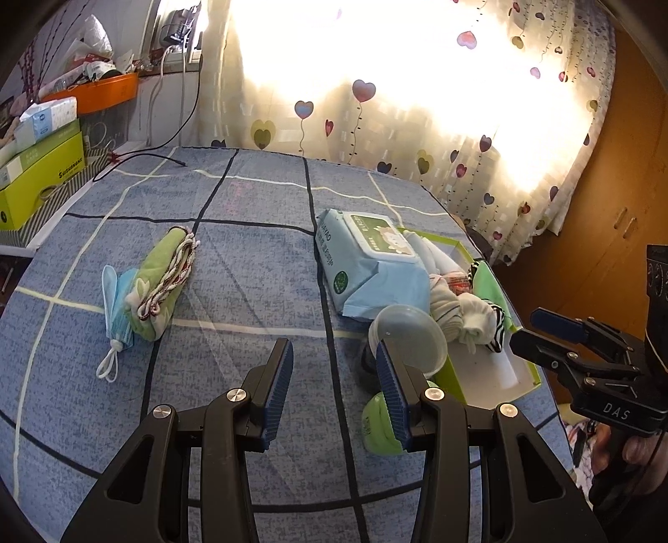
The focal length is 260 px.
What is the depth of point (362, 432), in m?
0.183
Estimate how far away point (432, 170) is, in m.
0.689
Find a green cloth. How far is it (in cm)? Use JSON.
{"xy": [151, 270], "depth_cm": 17.9}
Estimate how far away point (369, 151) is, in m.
0.652
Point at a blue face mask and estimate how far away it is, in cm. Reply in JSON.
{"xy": [115, 287], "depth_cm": 17.5}
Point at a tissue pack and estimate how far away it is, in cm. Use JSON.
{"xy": [374, 270], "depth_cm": 23.5}
